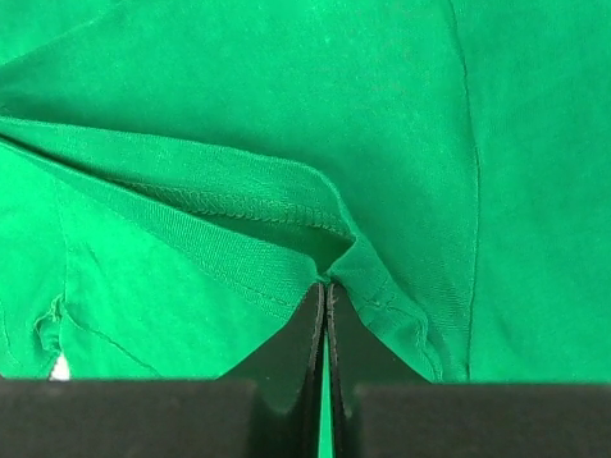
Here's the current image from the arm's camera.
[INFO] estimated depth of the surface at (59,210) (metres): 0.26
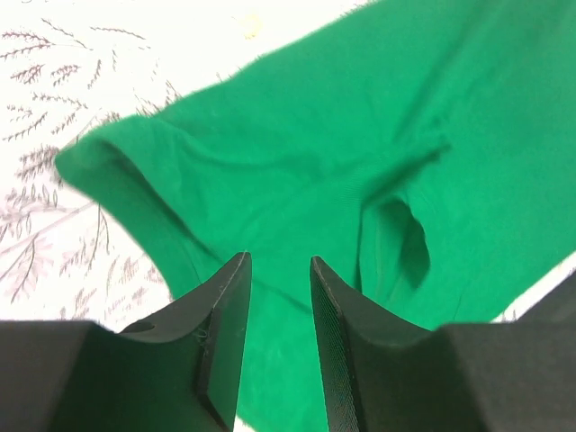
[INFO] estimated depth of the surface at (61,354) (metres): 0.03
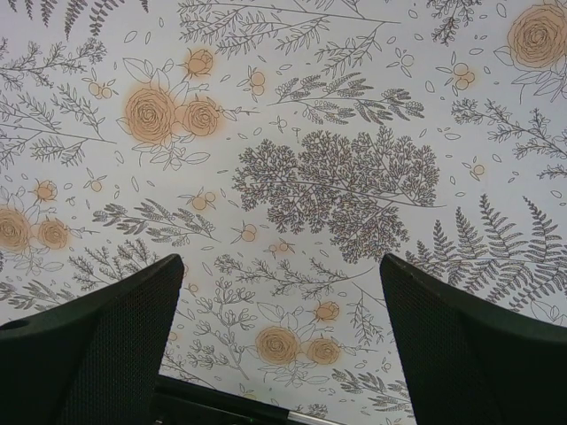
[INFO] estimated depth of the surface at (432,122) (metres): 0.25
